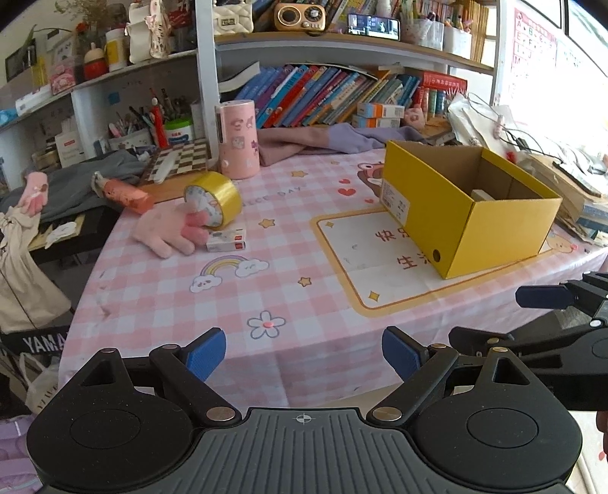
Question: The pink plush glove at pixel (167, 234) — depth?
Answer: about 39.0 cm

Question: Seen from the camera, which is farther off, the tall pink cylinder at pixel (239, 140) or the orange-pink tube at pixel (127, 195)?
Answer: the tall pink cylinder

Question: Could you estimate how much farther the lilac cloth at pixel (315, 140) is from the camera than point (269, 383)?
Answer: about 35.6 cm

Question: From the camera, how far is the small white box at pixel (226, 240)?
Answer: about 38.1 cm

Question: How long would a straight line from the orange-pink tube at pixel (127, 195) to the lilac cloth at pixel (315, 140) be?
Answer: about 45.2 cm

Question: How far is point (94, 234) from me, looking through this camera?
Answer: about 42.8 cm

